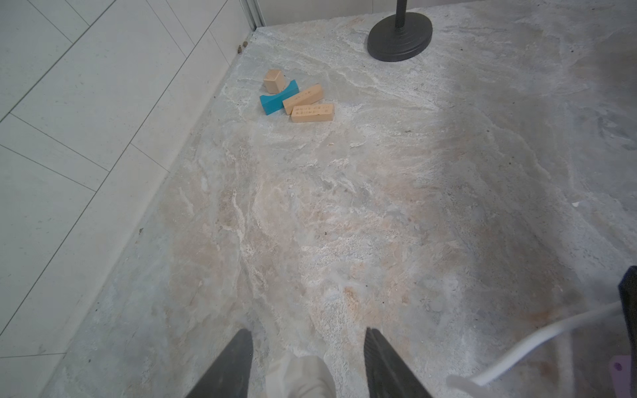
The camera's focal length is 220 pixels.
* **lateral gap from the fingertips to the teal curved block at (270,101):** 73 mm to the left
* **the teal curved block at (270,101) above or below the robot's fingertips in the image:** above
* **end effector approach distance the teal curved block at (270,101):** 396 mm
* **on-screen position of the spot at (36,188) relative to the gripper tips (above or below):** above
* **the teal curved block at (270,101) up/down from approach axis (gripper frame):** 66 mm up
